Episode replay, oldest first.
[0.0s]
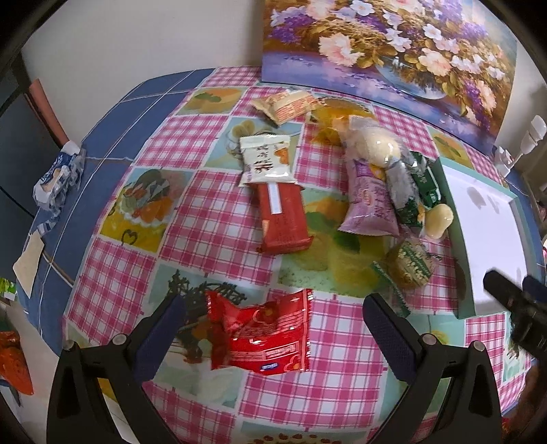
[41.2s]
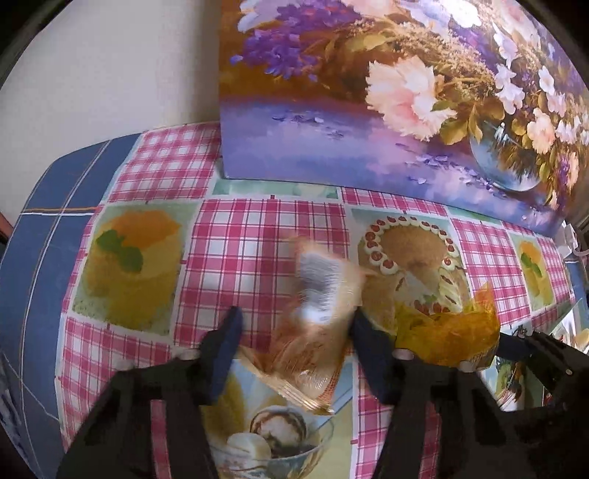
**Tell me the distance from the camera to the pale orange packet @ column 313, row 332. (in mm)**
98

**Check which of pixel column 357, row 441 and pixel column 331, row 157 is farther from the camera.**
pixel column 331, row 157

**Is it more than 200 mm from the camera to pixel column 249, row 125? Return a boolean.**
false

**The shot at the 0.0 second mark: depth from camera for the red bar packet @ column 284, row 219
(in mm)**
186

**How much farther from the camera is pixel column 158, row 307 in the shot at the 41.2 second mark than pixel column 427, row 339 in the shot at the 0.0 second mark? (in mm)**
78

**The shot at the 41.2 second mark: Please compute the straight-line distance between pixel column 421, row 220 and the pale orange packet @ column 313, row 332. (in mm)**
160

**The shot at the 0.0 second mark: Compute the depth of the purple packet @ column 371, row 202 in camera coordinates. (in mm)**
182

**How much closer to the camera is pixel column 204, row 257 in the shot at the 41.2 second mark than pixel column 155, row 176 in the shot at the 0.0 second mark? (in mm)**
92

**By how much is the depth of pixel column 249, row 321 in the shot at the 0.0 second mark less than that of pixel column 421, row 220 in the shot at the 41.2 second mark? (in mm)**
45

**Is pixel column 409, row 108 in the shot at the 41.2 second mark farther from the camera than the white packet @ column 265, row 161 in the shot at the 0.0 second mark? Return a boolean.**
false

